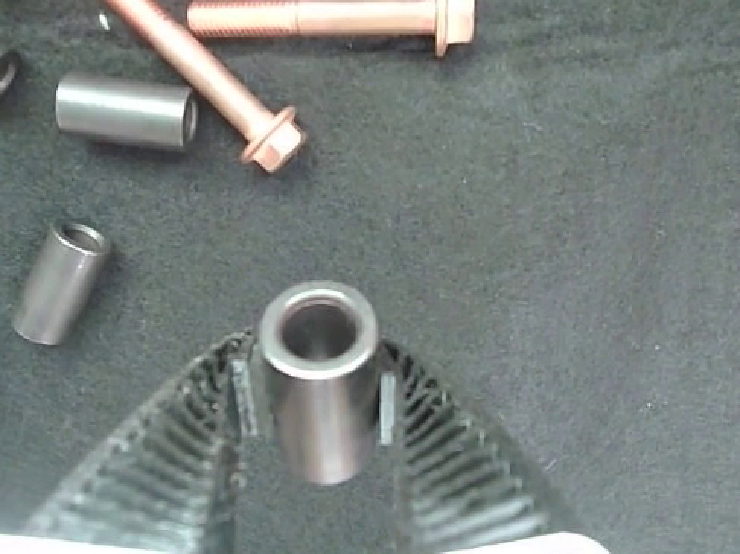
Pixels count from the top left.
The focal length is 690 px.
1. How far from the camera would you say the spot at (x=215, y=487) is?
About 94mm.
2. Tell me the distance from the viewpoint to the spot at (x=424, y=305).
It's 218mm away.
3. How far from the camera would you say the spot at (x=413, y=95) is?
197mm.
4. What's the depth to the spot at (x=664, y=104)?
That's 198mm.
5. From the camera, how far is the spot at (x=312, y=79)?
Approximately 196mm.
